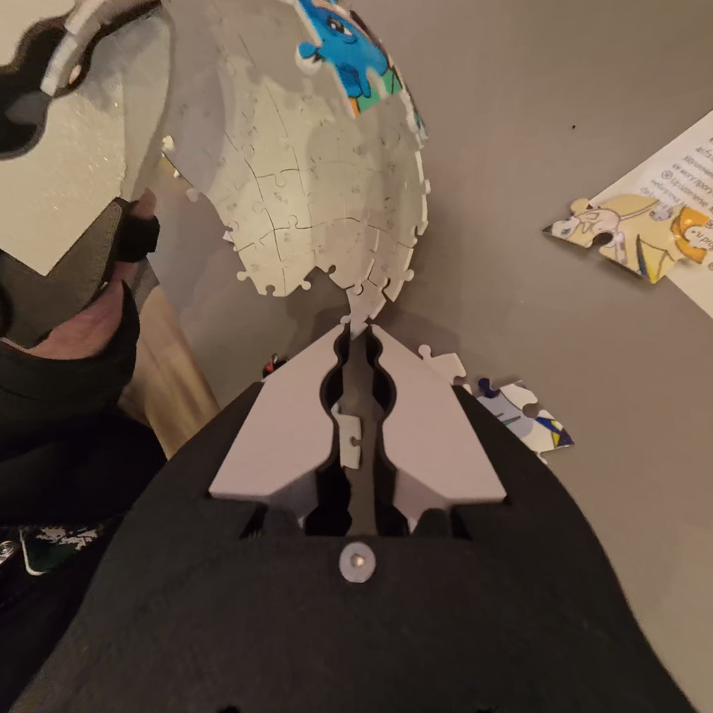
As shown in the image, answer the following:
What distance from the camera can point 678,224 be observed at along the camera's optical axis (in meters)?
0.094

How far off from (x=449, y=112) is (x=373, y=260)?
0.079m

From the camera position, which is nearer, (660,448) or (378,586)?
(378,586)

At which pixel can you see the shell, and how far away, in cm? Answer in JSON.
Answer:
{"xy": [308, 200], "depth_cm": 17.1}

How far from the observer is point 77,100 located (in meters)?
0.087

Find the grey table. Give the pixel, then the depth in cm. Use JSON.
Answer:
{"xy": [540, 116], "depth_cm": 12.4}

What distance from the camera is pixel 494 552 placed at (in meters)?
0.051

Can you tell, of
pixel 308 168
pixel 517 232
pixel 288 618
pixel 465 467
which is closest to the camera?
pixel 288 618

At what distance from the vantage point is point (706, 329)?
92 mm

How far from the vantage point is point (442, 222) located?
14.6 centimetres

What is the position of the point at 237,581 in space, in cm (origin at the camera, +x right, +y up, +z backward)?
(-1.9, -3.5, -4.7)

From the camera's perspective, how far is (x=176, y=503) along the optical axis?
0.202 feet

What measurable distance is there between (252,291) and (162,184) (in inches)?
9.58

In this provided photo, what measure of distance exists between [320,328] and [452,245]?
0.089 metres

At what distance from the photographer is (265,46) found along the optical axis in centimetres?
10.9

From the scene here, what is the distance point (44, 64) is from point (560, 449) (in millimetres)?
205

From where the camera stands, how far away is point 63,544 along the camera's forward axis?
0.680 ft

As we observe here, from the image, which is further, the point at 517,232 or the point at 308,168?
the point at 308,168

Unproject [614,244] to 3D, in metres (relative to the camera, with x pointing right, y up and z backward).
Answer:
(0.088, 0.038, -0.102)
